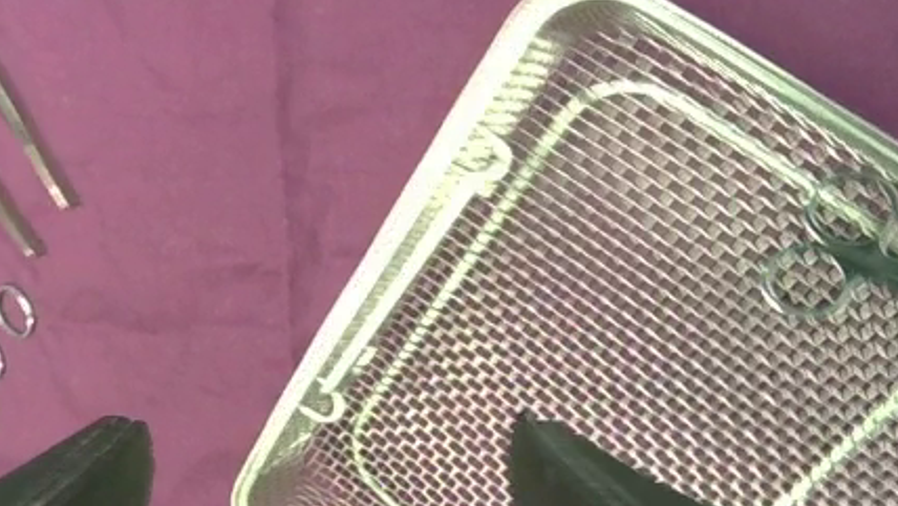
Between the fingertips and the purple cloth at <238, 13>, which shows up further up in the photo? the purple cloth at <238, 13>
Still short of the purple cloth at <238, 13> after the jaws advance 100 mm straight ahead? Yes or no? yes
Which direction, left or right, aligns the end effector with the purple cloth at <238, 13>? left
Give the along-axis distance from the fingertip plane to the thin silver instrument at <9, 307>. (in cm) 22.3 cm
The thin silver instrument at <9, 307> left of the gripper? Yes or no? yes
